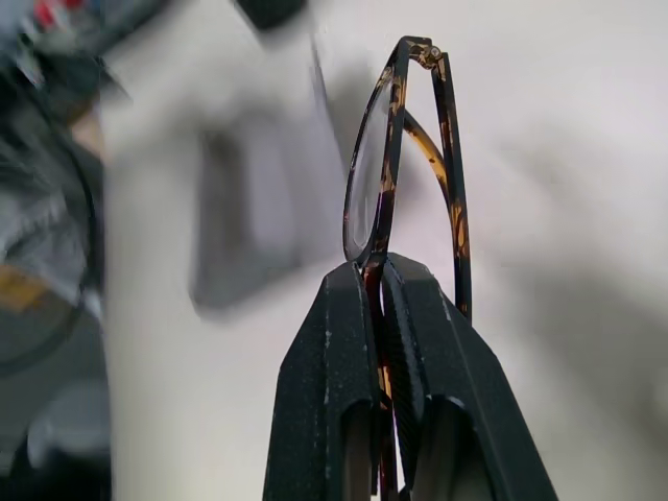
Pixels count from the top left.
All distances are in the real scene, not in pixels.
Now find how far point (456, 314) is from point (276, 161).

About 21.6 cm apart.

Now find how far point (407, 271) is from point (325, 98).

About 22.2 cm apart.

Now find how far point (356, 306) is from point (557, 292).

About 10.4 cm apart.

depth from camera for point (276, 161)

Close to 26.7 cm.

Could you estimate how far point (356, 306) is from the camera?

Roughly 7.3 cm from the viewpoint.

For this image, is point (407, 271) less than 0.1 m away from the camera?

Yes.

